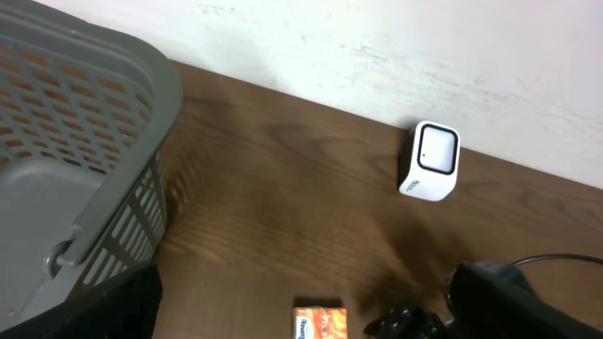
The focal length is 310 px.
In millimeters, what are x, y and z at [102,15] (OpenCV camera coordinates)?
(-371, -284, 556)

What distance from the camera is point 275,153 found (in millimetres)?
553

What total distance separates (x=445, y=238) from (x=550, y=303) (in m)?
0.208

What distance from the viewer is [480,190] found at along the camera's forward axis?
0.612 m

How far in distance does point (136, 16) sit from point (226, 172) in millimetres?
331

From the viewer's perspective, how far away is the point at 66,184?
0.441 metres

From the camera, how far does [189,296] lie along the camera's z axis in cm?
41.4

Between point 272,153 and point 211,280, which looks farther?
point 272,153

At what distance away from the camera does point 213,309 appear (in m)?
0.412

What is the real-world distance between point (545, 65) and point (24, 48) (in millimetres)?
659

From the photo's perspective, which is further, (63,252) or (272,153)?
(272,153)

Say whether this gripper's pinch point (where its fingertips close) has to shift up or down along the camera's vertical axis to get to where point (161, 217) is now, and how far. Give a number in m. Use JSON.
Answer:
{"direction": "down", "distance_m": 0.028}

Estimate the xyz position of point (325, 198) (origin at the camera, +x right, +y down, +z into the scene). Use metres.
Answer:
(0.037, 0.049, 0.531)

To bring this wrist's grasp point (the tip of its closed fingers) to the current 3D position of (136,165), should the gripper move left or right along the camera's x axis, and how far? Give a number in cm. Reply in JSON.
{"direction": "left", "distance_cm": 11.2}

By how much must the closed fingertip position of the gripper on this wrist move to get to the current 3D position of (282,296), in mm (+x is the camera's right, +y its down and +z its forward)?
(-30, 148, 344)

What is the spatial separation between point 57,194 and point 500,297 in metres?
0.536

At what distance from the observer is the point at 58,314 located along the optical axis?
0.062 m

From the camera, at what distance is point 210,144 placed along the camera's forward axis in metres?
0.534

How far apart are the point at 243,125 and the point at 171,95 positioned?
0.332 meters

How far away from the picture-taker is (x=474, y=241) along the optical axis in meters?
0.552

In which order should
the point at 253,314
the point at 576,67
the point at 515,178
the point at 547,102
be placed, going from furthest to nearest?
the point at 515,178, the point at 547,102, the point at 576,67, the point at 253,314

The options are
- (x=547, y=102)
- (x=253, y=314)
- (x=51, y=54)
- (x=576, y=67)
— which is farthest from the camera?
(x=547, y=102)

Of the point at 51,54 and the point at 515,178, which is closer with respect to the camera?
the point at 51,54

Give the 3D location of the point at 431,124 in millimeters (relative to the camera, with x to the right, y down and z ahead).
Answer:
(227, -81, 546)

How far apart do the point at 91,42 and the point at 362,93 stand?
0.453 metres

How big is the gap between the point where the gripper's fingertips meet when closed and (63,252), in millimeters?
161

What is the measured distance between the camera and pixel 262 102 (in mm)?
605
